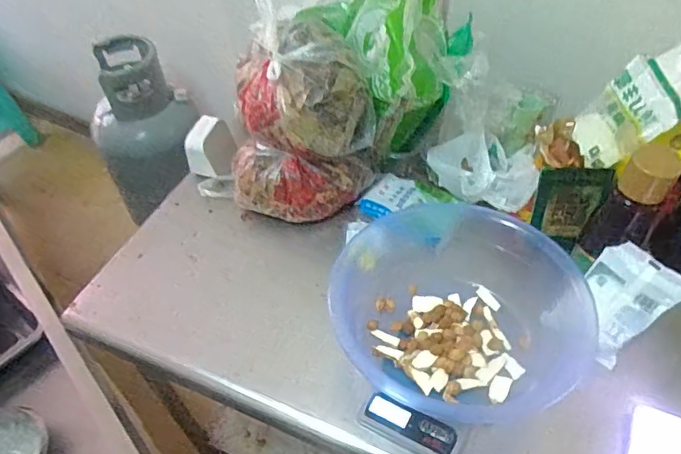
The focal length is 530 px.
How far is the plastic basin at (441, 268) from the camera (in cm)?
71.7
